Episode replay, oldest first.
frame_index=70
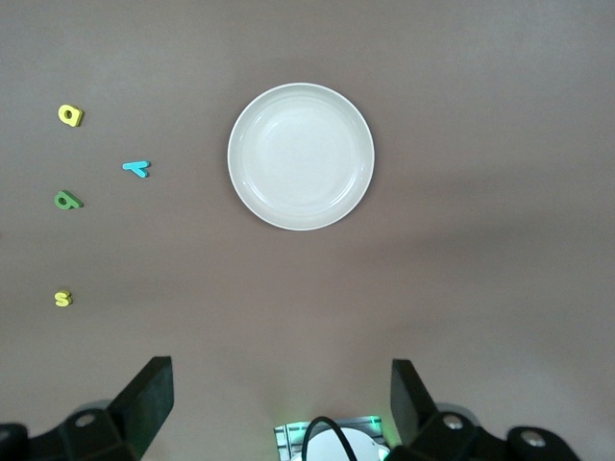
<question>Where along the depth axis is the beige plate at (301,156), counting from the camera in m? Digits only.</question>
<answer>0.522</answer>
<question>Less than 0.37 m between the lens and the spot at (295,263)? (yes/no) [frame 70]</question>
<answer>No</answer>
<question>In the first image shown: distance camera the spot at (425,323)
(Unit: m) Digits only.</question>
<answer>0.612</answer>
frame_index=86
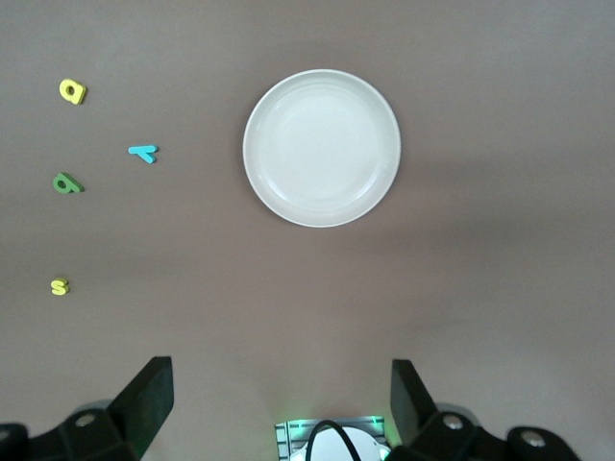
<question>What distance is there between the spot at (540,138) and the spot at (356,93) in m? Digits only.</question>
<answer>0.257</answer>
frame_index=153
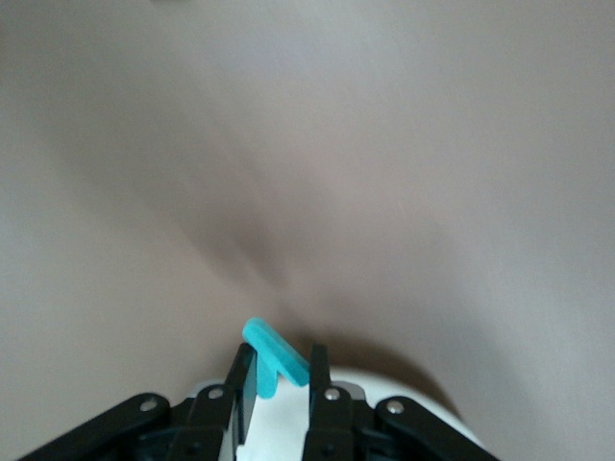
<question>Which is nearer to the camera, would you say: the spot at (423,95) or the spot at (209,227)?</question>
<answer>spot at (423,95)</answer>
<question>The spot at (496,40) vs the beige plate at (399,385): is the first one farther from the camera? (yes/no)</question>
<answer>No</answer>
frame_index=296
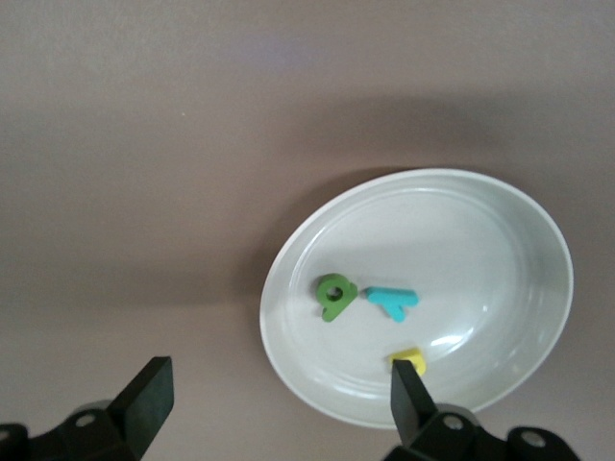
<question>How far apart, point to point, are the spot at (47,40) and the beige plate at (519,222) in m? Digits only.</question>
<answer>0.282</answer>
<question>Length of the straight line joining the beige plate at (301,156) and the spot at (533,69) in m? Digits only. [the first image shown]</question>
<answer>0.333</answer>
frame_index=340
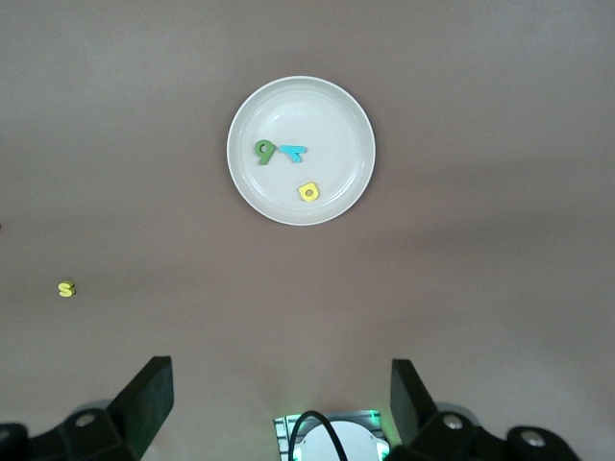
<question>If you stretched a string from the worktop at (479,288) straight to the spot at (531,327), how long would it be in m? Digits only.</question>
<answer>0.123</answer>
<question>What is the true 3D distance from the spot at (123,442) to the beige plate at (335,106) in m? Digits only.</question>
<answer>0.454</answer>
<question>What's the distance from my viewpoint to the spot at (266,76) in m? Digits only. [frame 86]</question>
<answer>0.458</answer>
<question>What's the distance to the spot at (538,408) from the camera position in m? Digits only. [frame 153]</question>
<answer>0.214</answer>
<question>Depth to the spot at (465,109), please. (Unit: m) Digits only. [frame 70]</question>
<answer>0.509</answer>
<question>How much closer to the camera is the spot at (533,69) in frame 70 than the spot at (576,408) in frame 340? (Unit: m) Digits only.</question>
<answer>0.174</answer>
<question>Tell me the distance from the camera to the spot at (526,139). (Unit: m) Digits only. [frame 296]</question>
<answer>0.218</answer>
